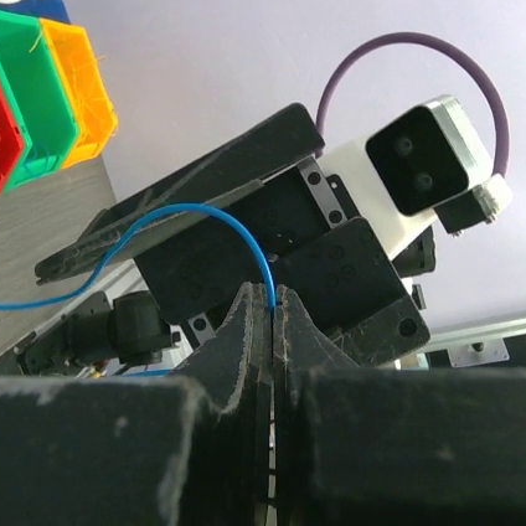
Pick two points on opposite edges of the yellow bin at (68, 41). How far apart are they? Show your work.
Physical size: about 18.1 cm
Edges: (72, 25), (92, 158)
Size in the image = sqrt((92 - 72)^2 + (158 - 25)^2) = 134 px
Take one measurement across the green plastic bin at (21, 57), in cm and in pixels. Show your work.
Physical size: about 17.8 cm
Edges: (14, 14), (45, 173)
Size in the image = sqrt((45 - 14)^2 + (173 - 14)^2) = 162 px
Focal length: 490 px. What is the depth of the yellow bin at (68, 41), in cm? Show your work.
Distance from the camera = focal length * physical size / size in the image = 490 * 18.1 / 134 = 66.2 cm
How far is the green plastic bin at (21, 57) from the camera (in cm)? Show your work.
Distance from the camera = focal length * physical size / size in the image = 490 * 17.8 / 162 = 53.8 cm
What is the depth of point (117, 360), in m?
0.66
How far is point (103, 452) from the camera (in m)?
0.03
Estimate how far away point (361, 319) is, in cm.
20.1
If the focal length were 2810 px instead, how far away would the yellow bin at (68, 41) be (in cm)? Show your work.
Distance from the camera = focal length * physical size / size in the image = 2810 * 18.1 / 134 = 379.6 cm
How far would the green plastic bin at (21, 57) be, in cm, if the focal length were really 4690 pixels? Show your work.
Distance from the camera = focal length * physical size / size in the image = 4690 * 17.8 / 162 = 515.3 cm
